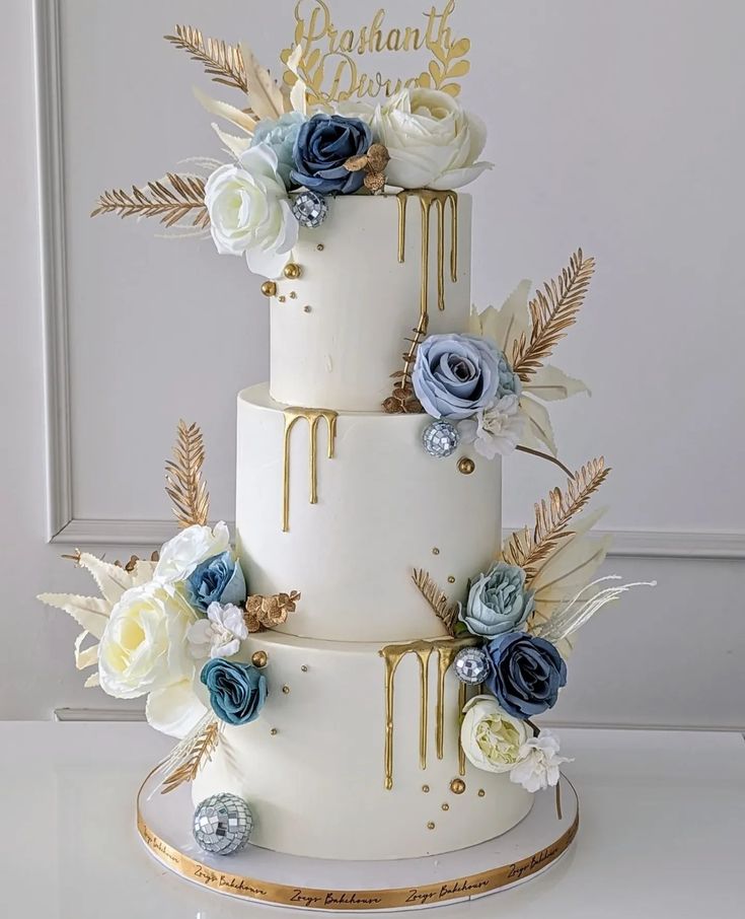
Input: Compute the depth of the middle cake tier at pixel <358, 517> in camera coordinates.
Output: 1.39 meters, roughly.
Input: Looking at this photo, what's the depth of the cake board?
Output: That's 1.37 meters.
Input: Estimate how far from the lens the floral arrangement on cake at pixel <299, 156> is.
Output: That's 1.35 meters.
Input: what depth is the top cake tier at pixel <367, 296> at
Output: It's 1.38 meters away.
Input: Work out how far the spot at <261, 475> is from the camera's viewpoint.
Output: Maybe 1.42 meters.
